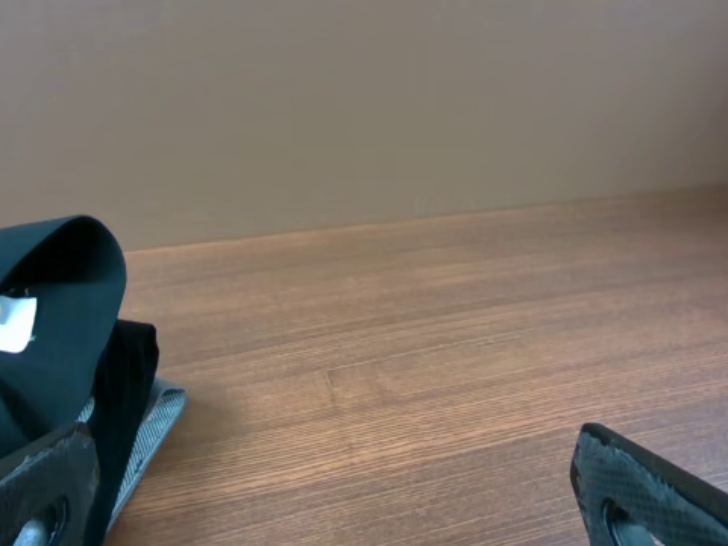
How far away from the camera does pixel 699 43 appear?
65.6 cm

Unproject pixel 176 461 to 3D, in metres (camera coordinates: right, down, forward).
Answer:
(-0.120, 0.121, 0.307)

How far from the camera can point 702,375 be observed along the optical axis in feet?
1.29

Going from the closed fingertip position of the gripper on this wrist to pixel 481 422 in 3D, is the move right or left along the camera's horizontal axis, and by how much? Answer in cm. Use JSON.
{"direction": "right", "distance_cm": 8.6}

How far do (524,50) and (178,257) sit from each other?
476mm

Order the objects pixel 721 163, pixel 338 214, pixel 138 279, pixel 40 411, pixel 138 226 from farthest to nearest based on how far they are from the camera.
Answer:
pixel 721 163 > pixel 338 214 > pixel 138 226 > pixel 138 279 > pixel 40 411

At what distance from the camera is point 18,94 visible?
46.8 cm

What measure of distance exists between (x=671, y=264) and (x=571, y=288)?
14.1 cm

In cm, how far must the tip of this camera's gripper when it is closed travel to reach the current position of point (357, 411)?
26.4

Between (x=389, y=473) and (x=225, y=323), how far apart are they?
0.21 meters

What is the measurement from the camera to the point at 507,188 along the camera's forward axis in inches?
26.93

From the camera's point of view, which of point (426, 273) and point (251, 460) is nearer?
point (251, 460)

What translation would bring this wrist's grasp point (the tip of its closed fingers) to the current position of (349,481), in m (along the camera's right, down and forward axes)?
(-0.003, 0.092, 0.202)

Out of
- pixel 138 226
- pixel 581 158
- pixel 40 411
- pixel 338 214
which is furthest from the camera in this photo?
pixel 581 158

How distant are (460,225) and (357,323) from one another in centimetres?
26.3

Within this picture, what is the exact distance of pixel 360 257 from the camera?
56.2 centimetres

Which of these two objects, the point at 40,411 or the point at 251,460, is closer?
the point at 40,411

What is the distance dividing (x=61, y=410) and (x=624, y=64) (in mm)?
714

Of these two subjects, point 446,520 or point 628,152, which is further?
point 628,152

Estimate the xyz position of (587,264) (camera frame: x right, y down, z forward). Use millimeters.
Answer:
(245, -9, 553)

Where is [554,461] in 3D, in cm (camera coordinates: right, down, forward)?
(12.0, 11.9, 31.5)

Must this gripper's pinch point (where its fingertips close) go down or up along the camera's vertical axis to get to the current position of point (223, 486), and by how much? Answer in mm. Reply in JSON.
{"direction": "down", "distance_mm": 95}

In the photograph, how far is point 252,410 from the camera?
0.35 metres

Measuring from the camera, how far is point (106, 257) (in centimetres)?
28.1

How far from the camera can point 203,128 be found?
0.53 meters

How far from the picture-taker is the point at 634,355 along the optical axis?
1.354ft

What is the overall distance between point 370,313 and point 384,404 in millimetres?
121
